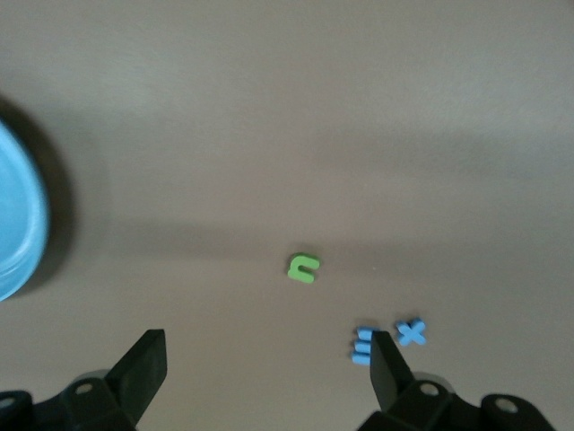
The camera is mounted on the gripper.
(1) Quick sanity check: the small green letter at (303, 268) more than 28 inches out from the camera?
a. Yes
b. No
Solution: b
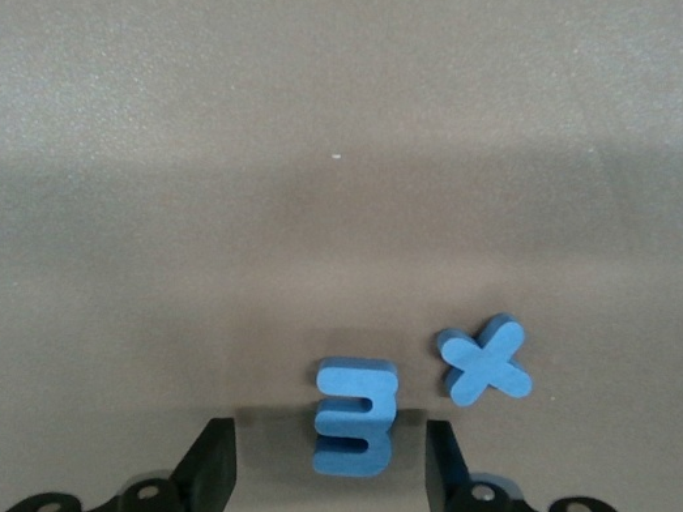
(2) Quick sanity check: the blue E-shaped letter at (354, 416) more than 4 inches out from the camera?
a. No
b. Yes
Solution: b
